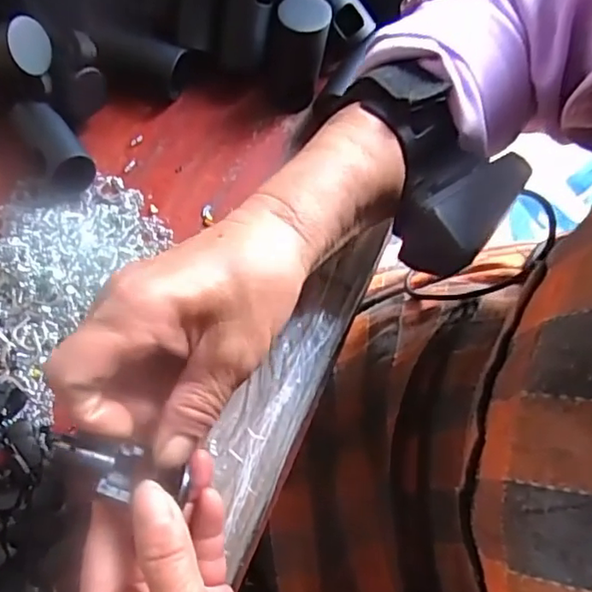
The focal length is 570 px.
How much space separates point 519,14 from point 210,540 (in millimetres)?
258

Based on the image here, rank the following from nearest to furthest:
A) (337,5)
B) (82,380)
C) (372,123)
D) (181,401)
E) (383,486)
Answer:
(82,380) → (181,401) → (372,123) → (383,486) → (337,5)

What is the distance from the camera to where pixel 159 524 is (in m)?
0.189

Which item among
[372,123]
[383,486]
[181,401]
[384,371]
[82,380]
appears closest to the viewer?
[82,380]

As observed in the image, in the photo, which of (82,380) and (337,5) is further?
(337,5)

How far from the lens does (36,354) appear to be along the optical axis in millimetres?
290

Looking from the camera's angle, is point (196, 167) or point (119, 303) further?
point (196, 167)

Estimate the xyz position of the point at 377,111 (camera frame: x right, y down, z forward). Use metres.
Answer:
(0.031, -0.076, 0.261)

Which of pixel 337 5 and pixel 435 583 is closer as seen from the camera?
pixel 435 583

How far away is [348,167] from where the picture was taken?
0.808ft

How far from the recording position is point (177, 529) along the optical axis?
19.1cm

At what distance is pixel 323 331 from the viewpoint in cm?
30.6

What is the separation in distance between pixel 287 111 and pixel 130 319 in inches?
9.75

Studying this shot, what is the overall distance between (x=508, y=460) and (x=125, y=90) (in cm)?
32.9

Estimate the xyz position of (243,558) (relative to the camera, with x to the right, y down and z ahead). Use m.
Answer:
(-0.024, 0.120, 0.251)

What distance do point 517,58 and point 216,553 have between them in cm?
24.7

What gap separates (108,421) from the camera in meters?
0.200

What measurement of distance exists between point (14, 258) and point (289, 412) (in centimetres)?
17.8

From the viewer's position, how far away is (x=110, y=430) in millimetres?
200

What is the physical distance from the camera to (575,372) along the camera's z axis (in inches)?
6.78

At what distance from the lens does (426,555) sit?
26.4 cm

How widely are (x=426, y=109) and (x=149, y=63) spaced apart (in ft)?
0.668

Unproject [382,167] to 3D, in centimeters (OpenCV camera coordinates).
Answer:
(3.3, -5.2, 25.5)
